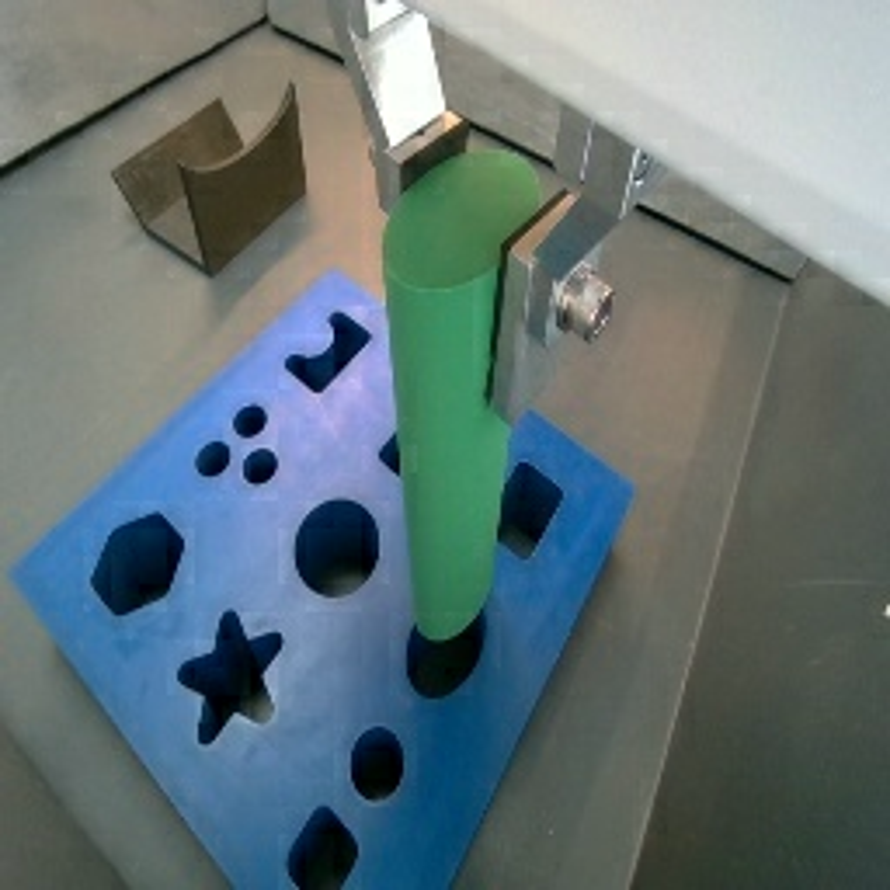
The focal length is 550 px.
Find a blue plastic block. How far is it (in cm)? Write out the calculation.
Location: (238, 599)
Endpoints: (176, 414), (505, 763)
Size in pixels = sqrt((505 - 176)^2 + (763 - 414)^2) = 480 px
Actual size ≈ 22.5 cm
Depth = focal length * actual size / size in pixels = 550 * 22.5 / 480 = 25.8 cm
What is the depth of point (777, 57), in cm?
6.0
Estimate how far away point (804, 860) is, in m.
0.182
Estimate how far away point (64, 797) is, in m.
0.260
